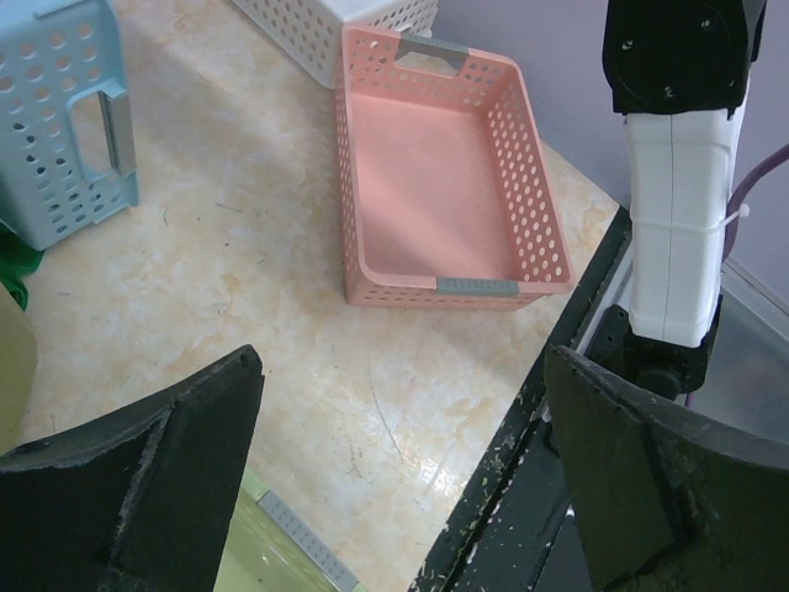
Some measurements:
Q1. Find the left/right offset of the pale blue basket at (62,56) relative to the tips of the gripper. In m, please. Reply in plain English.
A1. Measured sideways from the fingers, the position of the pale blue basket at (62,56) is 0.197m to the left.

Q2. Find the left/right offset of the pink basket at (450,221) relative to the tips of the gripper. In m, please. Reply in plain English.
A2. Measured sideways from the fingers, the position of the pink basket at (450,221) is 0.051m to the right.

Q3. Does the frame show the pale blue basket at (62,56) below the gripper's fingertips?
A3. No.

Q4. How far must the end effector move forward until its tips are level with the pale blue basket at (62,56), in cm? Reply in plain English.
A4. The fingertips would come level with the pale blue basket at (62,56) after a forward move of 19.8cm.

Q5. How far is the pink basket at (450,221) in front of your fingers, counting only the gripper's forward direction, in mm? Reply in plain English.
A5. To be level with the pink basket at (450,221), the gripper must still advance 328mm.

